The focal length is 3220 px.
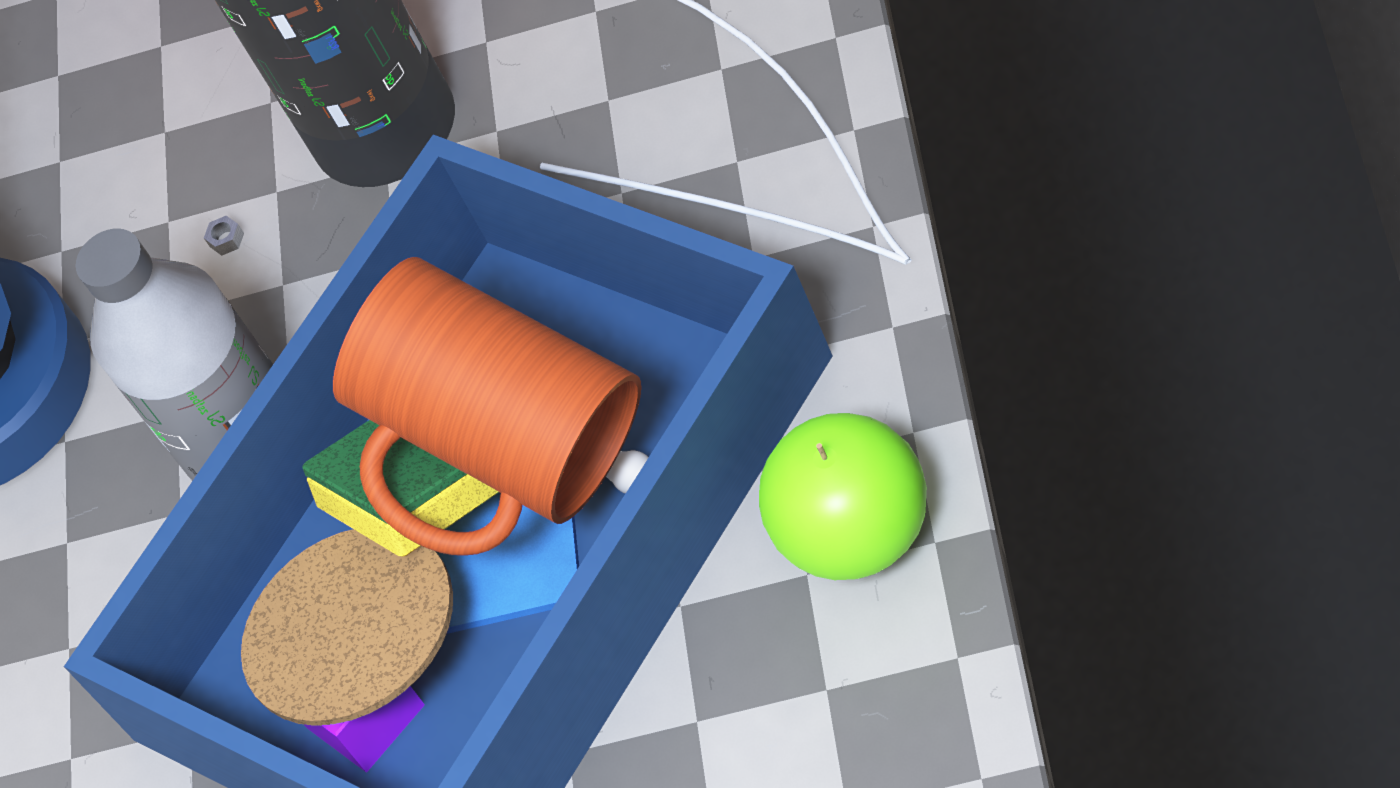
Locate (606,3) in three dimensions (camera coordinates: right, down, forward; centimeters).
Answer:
(-4.7, -19.5, 160.8)

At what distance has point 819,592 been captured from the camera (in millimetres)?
1399

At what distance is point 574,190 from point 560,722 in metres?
0.25

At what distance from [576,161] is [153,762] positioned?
13.92 inches

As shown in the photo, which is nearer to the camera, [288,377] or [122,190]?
[288,377]

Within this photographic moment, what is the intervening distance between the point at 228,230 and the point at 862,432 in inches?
15.51

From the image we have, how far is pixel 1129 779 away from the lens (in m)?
2.06

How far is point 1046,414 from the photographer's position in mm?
2217

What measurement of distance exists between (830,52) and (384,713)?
15.58 inches

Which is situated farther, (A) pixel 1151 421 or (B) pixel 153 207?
(A) pixel 1151 421

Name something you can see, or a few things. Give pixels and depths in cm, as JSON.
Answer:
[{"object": "coaster", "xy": [345, 629], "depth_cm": 139.7}]

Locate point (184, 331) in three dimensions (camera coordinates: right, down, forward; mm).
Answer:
(-225, -27, 1405)

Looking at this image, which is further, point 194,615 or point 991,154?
point 991,154

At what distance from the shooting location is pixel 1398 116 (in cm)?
185.1

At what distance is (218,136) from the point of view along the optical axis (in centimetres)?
163.1

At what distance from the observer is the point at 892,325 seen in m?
1.46

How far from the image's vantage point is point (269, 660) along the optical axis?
4.599ft

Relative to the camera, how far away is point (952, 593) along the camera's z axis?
1.38 meters
